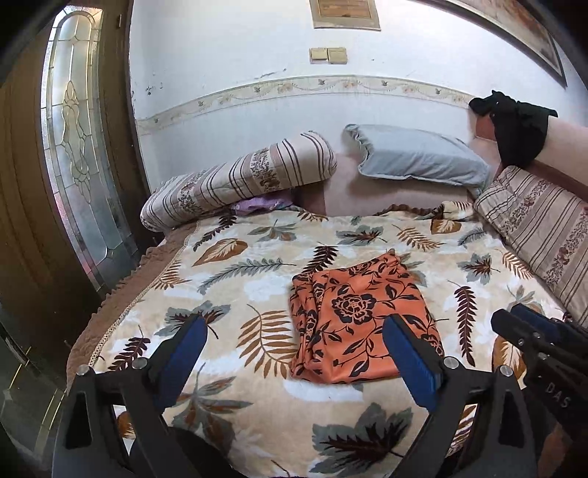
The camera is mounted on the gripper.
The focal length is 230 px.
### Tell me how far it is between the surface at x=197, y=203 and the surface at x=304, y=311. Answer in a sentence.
Going straight from the surface at x=197, y=203 to the surface at x=304, y=311 covers 55.4 centimetres.

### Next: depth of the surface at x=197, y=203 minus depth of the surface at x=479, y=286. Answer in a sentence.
The range offset of the surface at x=197, y=203 beyond the surface at x=479, y=286 is 29.6 centimetres.

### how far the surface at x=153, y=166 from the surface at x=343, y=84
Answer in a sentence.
The 3D distance between the surface at x=153, y=166 and the surface at x=343, y=84 comes to 109.8 centimetres.

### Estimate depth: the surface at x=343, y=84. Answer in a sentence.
In this image, the depth of the surface at x=343, y=84 is roughly 81.4 centimetres.

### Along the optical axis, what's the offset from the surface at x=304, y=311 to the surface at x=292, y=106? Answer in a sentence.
The front-to-back separation from the surface at x=304, y=311 back to the surface at x=292, y=106 is 51.8 centimetres.

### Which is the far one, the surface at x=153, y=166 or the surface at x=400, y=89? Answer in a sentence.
Measured from the camera, the farther of the surface at x=153, y=166 and the surface at x=400, y=89 is the surface at x=153, y=166.

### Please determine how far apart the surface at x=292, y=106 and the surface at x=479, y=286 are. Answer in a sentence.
The direct distance between the surface at x=292, y=106 and the surface at x=479, y=286 works out to 101.9 centimetres.

